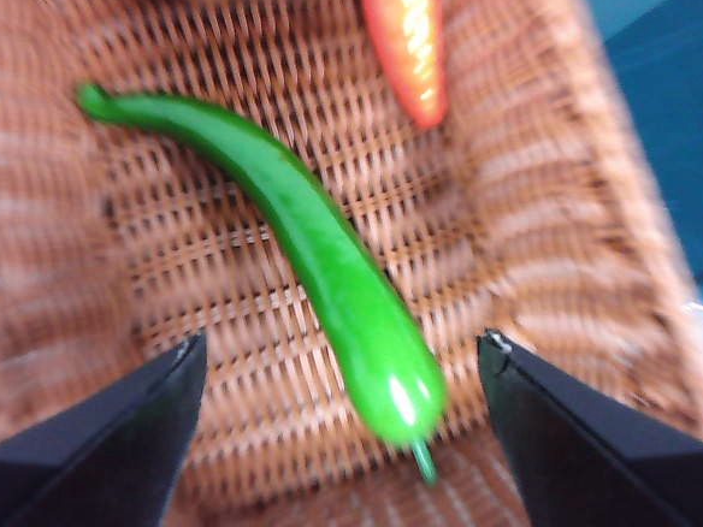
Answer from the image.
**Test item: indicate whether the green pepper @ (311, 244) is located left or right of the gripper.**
left

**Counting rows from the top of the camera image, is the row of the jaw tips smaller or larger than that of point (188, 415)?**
smaller

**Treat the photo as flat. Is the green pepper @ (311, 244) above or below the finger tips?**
above

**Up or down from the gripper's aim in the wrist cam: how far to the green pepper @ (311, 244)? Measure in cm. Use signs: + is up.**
+0.7

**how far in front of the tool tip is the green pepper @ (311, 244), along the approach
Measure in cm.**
5.3

